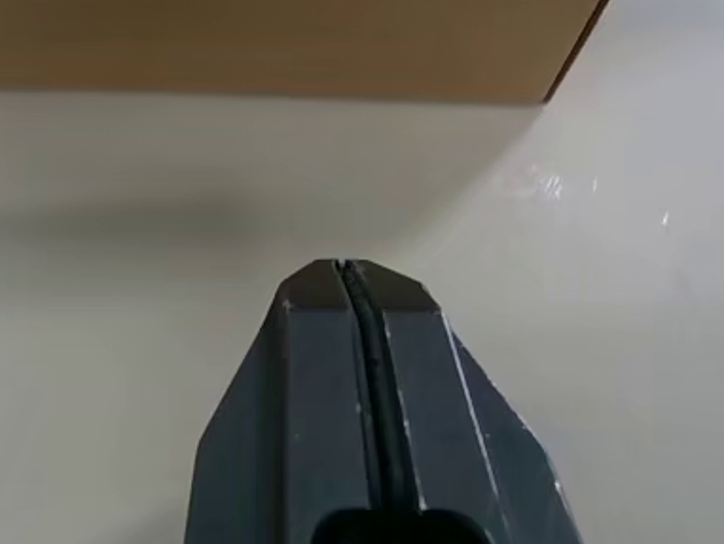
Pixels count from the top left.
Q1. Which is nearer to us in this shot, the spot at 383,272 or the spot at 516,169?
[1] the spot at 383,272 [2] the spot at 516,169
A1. [1]

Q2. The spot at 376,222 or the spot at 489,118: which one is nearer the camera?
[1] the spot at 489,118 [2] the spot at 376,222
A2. [2]

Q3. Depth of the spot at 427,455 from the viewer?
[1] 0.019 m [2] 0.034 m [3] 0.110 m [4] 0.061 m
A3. [4]

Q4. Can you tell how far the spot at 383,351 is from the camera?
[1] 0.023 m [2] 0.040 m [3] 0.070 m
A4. [3]

